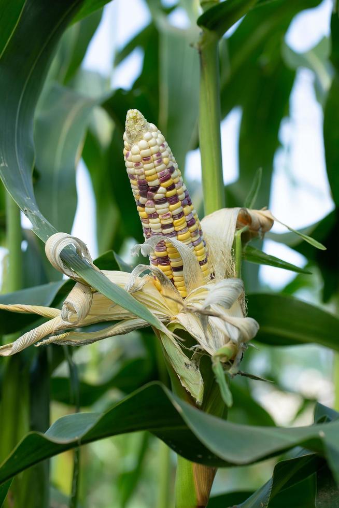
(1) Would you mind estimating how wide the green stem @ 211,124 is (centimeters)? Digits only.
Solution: 1.6
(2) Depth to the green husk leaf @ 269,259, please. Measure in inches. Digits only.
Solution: 26.0
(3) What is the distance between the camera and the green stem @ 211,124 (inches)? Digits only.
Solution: 27.7
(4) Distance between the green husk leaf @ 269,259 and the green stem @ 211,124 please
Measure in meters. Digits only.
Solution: 0.134
